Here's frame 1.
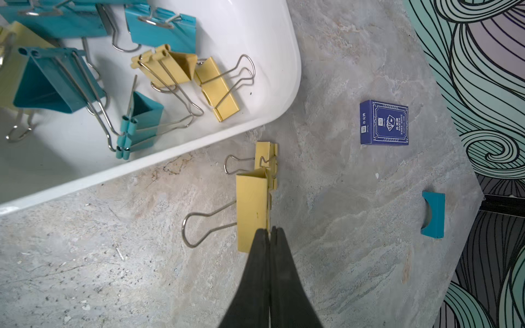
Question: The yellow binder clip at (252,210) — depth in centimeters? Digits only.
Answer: 11.7

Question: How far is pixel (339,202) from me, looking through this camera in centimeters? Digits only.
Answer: 26.3

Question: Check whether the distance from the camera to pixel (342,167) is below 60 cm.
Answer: Yes.

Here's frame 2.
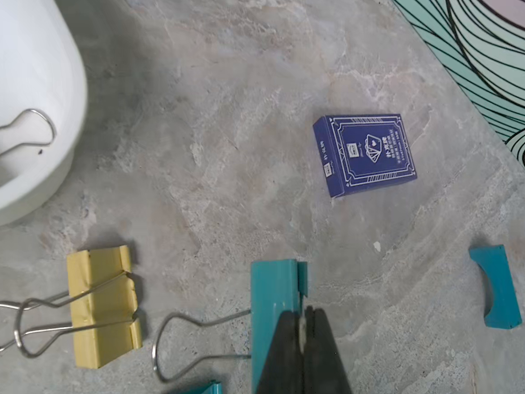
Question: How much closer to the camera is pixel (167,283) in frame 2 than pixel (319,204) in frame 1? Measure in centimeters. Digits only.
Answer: 6.6

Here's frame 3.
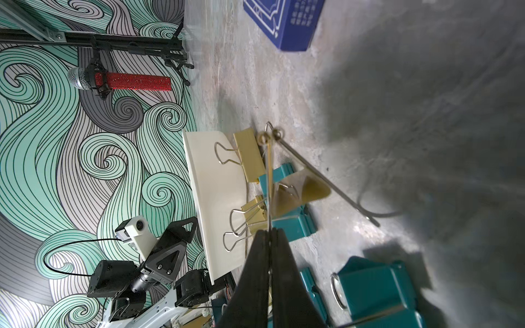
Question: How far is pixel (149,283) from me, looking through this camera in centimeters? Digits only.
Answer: 40.6

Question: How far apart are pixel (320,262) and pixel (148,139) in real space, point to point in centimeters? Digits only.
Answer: 84.5

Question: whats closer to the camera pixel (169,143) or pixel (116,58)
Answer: pixel (116,58)

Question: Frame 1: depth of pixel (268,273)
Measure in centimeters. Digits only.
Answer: 6.8

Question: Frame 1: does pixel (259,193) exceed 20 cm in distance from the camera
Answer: No.

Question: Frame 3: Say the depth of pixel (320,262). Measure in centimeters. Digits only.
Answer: 12.6

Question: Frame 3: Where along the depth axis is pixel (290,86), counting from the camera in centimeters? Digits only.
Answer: 11.5

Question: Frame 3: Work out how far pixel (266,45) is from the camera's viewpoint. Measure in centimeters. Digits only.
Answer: 13.0

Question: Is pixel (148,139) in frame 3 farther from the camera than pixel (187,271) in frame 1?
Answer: Yes.

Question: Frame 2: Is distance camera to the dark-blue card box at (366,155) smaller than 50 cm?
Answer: Yes.

